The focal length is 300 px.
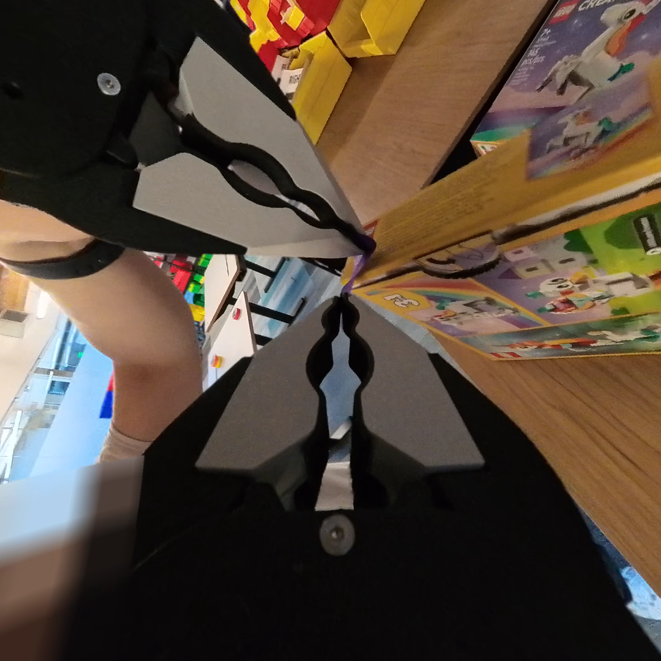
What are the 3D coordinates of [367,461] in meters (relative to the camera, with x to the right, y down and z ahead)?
(0.009, 0.031, 0.073)

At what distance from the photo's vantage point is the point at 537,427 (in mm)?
247

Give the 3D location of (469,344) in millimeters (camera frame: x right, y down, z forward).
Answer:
(116, 11, 245)

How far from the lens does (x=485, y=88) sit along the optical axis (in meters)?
0.387

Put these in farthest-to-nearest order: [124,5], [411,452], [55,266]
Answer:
[55,266] > [124,5] > [411,452]

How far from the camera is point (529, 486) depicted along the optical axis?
2.35 inches

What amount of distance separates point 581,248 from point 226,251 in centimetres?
13.7

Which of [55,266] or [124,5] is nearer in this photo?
[124,5]

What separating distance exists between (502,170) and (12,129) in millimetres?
159

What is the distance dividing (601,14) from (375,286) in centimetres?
32.8

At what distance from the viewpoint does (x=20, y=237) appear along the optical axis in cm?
14.7

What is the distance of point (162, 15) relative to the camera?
0.097 meters

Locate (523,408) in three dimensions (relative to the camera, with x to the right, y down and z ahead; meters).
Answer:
(0.170, 0.067, 0.259)

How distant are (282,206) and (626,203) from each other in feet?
0.386

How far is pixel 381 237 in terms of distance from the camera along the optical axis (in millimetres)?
164

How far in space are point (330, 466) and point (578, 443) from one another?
292 mm

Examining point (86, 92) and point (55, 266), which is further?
point (55, 266)

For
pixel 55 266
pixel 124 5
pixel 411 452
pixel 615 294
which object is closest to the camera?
pixel 411 452

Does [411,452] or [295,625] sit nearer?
[295,625]

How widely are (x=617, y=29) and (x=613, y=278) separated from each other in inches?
10.58

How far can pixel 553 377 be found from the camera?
0.808 ft

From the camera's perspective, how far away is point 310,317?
0.116 m

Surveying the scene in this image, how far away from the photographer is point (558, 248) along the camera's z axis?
11.1 centimetres
